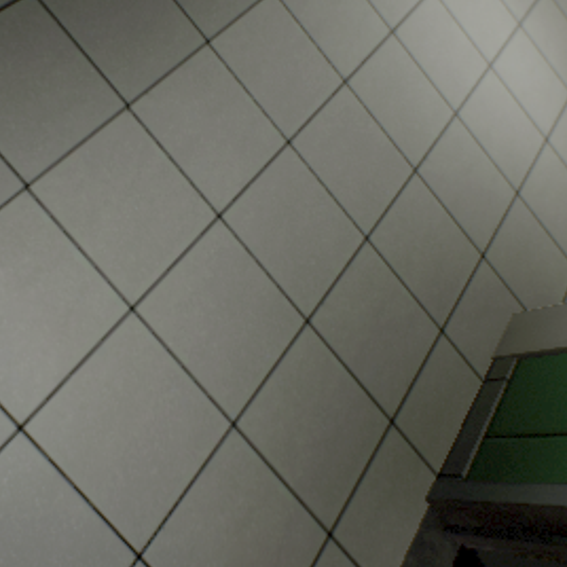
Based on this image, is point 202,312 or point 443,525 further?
point 443,525

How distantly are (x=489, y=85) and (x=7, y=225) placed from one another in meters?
2.72

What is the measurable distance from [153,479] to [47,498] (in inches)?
13.0

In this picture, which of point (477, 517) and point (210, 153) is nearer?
point (210, 153)

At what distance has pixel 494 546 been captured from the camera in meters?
2.61

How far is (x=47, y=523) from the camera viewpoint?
5.83 feet

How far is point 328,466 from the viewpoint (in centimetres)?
244

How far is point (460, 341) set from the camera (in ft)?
9.96

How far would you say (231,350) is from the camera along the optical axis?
2.29 m

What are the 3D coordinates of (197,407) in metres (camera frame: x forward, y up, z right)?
(2.16, -0.39, -0.29)

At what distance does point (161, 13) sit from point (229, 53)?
313 millimetres

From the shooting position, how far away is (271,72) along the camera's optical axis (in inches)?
107

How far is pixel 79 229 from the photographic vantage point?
2.02 metres

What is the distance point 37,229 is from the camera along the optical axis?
1.93 metres

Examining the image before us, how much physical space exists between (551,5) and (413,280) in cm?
239

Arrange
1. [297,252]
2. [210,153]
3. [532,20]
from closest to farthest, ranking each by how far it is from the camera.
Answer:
1. [210,153]
2. [297,252]
3. [532,20]

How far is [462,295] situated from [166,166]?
1.48 meters

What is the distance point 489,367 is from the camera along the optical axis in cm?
312

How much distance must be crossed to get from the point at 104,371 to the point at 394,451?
3.89 feet

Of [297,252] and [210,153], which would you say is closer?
[210,153]

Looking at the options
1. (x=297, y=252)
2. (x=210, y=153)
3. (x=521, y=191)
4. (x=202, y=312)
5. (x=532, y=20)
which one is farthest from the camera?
(x=532, y=20)

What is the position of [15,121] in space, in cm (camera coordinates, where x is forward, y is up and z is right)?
(195, 50, -83)

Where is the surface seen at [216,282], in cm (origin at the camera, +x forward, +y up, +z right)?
(231, 1, -24)
